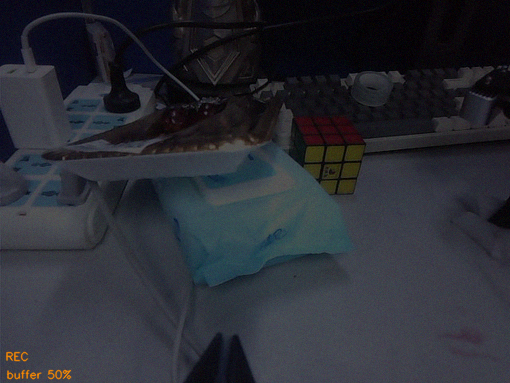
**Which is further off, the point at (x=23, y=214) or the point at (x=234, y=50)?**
the point at (x=234, y=50)

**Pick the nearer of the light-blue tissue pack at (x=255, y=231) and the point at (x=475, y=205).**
the light-blue tissue pack at (x=255, y=231)

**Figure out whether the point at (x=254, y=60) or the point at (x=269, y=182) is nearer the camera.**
the point at (x=269, y=182)

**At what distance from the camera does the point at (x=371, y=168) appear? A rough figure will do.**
39cm

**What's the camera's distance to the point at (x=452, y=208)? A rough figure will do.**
34cm

